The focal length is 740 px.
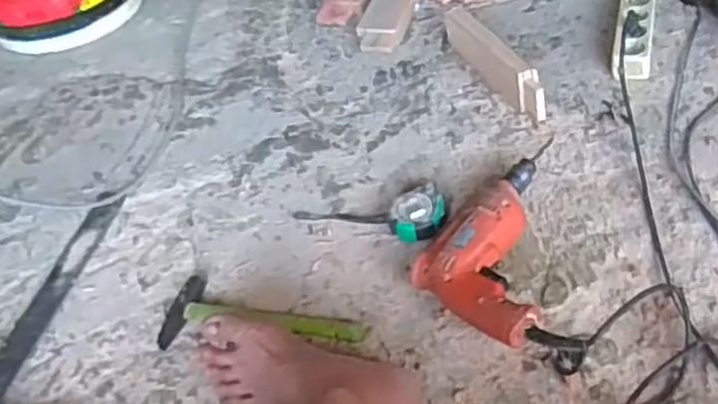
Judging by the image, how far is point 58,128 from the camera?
125.1 cm

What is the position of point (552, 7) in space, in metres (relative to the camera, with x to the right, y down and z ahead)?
(0.328, -0.330, 1.202)

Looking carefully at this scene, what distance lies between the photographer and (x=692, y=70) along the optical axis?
1025 millimetres

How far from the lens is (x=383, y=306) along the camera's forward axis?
88.5 centimetres

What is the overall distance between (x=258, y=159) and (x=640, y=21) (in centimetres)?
60.1

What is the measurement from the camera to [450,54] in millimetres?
1185

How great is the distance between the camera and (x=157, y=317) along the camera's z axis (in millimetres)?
965

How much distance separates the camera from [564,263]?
0.867 metres

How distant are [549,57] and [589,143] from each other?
0.196 m

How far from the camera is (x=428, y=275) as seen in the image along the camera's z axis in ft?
2.785

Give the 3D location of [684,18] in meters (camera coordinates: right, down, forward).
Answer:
(0.524, -0.294, 1.108)

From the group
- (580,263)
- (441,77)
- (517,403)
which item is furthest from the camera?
(441,77)

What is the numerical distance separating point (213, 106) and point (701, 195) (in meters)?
0.741

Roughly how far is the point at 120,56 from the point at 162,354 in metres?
0.662

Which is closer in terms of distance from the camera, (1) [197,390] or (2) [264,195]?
(1) [197,390]

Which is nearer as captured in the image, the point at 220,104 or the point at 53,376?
the point at 53,376

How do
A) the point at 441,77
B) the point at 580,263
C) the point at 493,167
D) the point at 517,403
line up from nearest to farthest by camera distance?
1. the point at 517,403
2. the point at 580,263
3. the point at 493,167
4. the point at 441,77

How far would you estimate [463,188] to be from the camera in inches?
38.39

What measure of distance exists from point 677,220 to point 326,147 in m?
0.496

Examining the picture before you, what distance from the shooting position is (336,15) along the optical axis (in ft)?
4.315

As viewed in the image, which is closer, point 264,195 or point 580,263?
point 580,263

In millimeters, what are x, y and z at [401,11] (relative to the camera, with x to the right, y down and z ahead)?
(75, -327, 1258)

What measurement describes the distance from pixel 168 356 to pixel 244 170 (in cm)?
28.4
